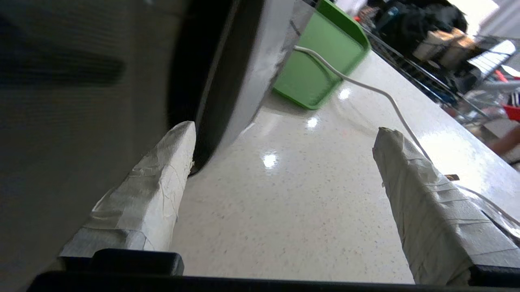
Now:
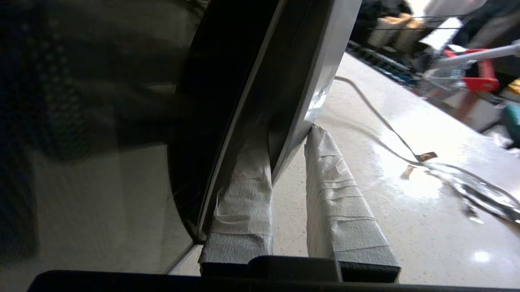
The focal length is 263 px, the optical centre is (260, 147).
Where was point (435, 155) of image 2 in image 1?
[457, 178]
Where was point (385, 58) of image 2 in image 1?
[427, 73]
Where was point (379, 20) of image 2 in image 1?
[429, 33]
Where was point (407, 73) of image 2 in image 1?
[447, 91]
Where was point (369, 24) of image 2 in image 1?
[417, 37]
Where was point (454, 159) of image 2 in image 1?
[476, 185]
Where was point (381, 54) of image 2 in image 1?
[424, 68]
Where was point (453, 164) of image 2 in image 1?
[474, 190]
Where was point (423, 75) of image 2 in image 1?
[464, 96]
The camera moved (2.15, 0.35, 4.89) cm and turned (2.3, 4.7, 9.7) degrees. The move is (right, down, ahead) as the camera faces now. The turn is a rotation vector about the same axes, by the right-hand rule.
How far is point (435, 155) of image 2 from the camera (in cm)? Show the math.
In image 1: (457, 178)
Lens distortion: small
Without the rotation = (457, 178) rotated by (-2.3, -4.7, -9.7) degrees = (429, 156)
Shift in x = 429 - 435 = -6 px, too small to triangulate
Depth ≈ 42.3 cm
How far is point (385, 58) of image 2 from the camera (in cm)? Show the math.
In image 1: (427, 73)
Lens distortion: small
Without the rotation = (427, 73) rotated by (-2.3, -4.7, -9.7) degrees = (384, 64)
Shift in y = 64 - 58 = 6 px, too small to triangulate
Depth ≈ 94.9 cm
